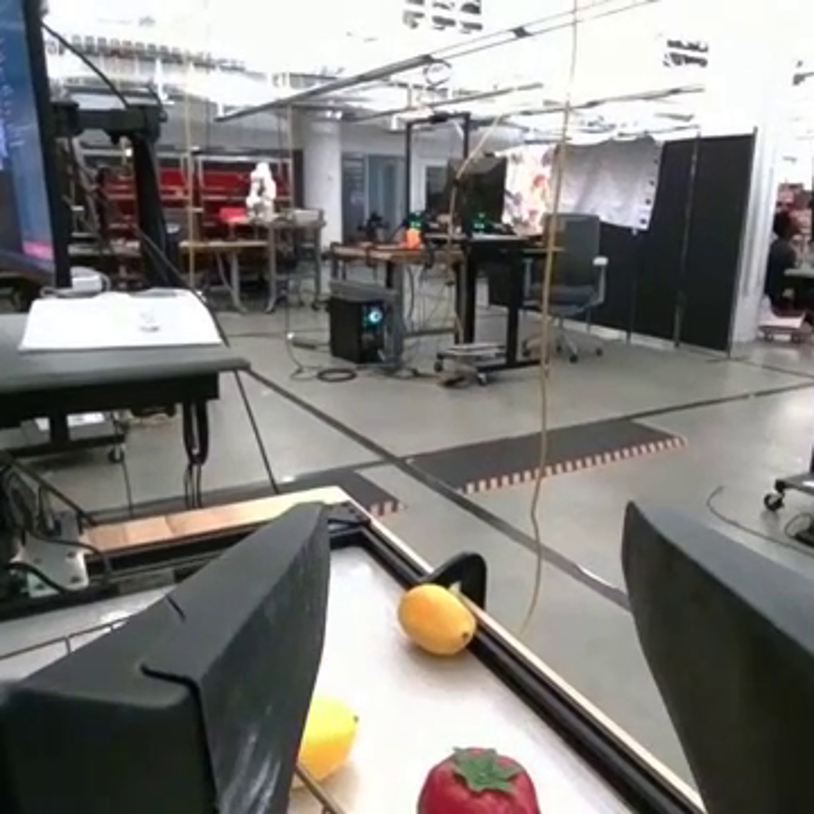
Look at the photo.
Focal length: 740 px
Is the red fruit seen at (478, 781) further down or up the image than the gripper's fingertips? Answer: down
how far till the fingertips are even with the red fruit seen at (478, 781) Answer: 214 mm
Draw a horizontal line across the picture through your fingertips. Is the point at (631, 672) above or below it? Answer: below
